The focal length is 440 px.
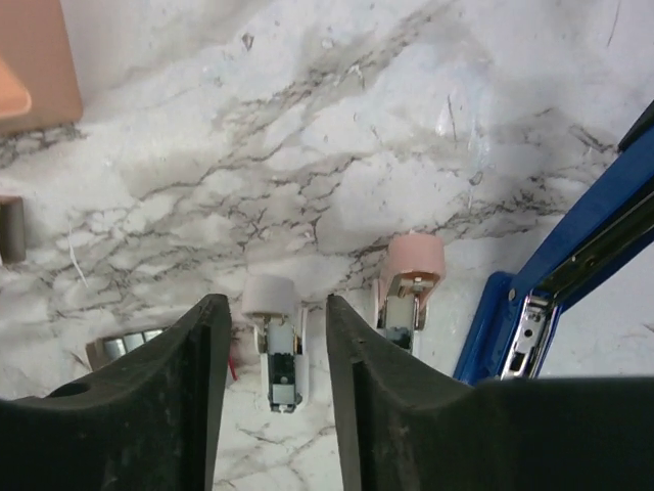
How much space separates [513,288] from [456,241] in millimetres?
37

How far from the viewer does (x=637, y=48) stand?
0.728 feet

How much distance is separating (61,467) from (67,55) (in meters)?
0.245

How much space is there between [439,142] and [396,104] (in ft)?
0.096

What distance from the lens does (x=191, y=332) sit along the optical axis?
0.340 ft

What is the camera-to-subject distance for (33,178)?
0.241 meters

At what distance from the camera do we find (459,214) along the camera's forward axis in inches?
9.38

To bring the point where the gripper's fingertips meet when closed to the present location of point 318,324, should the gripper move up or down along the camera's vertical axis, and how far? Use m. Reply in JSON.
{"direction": "down", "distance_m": 0.025}

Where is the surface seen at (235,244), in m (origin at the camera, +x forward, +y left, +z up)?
(0.245, 0.052, 0.000)

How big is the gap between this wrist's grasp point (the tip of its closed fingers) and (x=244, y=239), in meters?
0.103

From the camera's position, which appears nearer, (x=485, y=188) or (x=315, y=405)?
(x=485, y=188)

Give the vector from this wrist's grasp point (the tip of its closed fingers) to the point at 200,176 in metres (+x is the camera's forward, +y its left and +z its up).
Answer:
(0.090, 0.052, 0.058)

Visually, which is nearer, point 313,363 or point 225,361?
point 225,361

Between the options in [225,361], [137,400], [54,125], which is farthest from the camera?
[54,125]

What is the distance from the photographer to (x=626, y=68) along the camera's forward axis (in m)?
0.224

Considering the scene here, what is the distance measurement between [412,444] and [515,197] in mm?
210

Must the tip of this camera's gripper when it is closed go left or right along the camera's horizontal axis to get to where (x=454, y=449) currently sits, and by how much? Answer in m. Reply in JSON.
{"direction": "right", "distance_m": 0.029}

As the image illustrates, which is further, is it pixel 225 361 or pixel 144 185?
pixel 144 185

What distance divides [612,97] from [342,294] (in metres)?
0.165

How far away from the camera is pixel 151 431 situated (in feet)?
0.214

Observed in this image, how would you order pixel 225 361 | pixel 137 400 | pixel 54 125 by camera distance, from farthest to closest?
pixel 54 125, pixel 225 361, pixel 137 400

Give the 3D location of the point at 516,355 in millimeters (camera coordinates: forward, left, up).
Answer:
(225, -93, -54)

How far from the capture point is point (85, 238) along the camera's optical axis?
247 millimetres

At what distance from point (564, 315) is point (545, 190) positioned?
0.068 metres

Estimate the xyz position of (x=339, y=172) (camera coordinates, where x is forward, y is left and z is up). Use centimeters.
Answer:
(23.6, -0.6, 3.9)

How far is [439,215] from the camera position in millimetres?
239

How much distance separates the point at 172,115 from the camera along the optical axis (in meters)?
0.233
